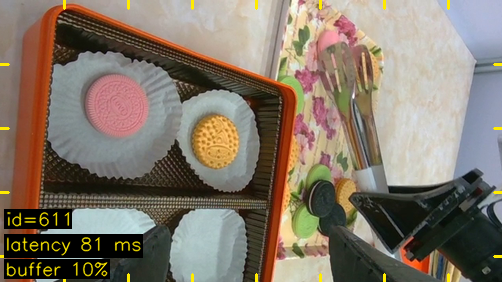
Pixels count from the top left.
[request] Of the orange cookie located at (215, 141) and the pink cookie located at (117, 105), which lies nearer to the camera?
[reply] the pink cookie
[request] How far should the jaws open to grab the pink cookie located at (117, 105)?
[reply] 4.4 centimeters
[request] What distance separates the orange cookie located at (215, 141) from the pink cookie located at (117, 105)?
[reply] 9.0 centimeters
